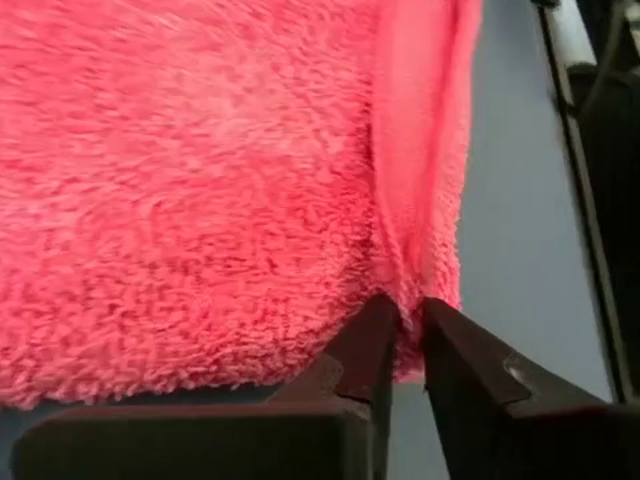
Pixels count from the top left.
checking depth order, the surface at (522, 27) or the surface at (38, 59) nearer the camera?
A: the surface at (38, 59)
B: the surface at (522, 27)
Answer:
A: the surface at (38, 59)
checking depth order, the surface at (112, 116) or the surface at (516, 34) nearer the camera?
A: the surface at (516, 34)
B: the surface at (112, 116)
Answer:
B: the surface at (112, 116)
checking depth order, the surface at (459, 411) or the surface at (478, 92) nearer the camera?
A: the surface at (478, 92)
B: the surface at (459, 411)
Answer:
B: the surface at (459, 411)
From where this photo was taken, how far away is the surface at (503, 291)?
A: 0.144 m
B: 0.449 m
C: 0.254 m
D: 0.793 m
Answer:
A: 0.144 m
